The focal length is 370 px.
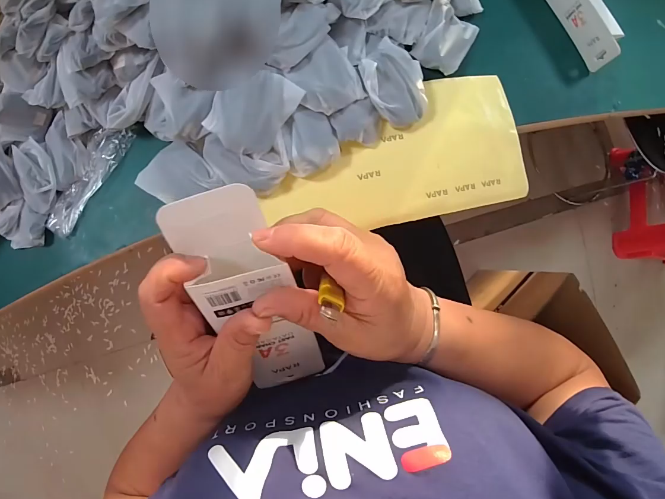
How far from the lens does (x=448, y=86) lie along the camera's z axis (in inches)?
11.68

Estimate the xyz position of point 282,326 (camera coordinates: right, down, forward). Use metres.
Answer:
(-0.033, 0.050, 0.237)

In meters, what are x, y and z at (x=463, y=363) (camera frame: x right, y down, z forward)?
(0.098, 0.083, 0.250)

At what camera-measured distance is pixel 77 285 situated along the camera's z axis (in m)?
1.050

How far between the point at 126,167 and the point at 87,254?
94mm

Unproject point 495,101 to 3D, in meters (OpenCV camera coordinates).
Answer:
(0.149, -0.139, 0.296)

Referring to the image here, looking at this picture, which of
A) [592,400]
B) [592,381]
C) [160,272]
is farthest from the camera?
[592,381]

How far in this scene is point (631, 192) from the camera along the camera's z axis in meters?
0.951

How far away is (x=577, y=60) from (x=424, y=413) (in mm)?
391

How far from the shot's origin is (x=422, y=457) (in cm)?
17.2

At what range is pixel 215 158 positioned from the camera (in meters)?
0.277

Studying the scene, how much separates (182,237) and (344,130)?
151 millimetres

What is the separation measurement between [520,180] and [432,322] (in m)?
0.161

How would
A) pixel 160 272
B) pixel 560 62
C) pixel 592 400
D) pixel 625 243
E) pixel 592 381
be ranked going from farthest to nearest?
pixel 625 243
pixel 560 62
pixel 592 381
pixel 592 400
pixel 160 272

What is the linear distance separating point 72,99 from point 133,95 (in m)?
0.056

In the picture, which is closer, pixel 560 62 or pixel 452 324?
pixel 452 324

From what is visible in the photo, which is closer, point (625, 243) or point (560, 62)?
point (560, 62)

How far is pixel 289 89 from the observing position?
0.854 ft

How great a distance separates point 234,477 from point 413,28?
35.7 cm

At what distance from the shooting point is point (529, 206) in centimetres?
103.5

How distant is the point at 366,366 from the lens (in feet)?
0.969

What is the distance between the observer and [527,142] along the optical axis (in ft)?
3.446

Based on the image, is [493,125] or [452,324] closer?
[452,324]
